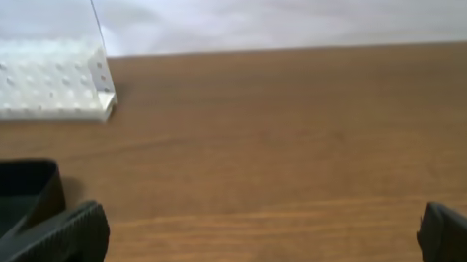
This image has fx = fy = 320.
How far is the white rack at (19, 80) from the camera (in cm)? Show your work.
Actual size ≈ 10.3 cm
Edge pixels: (31, 41), (32, 119)
Size in pixels = √((32 - 31)² + (119 - 41)²) = 78 px
Distance = focal length · actual size / size in pixels = 320 · 10.3 / 78 = 42.3 cm
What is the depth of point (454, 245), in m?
0.079
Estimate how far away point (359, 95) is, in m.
0.481
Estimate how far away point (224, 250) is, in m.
0.268
